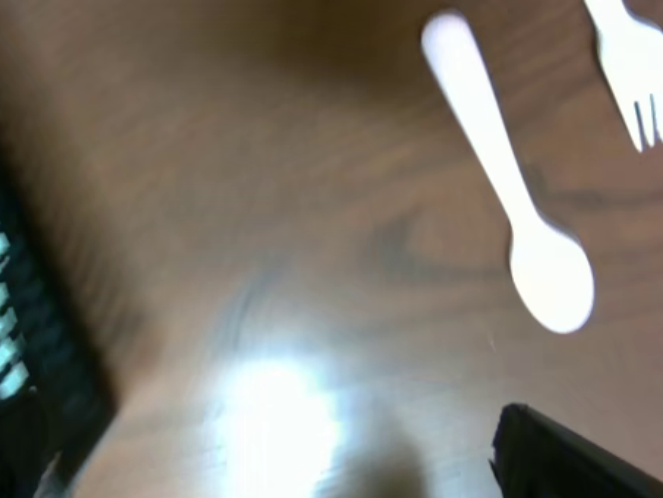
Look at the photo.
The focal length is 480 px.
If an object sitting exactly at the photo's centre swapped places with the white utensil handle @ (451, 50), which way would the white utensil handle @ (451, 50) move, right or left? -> left
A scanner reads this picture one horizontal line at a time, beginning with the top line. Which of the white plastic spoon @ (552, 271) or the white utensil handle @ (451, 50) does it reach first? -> the white utensil handle
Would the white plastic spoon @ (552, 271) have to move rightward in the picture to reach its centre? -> no
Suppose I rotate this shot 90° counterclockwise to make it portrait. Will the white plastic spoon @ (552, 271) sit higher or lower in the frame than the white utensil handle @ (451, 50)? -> higher
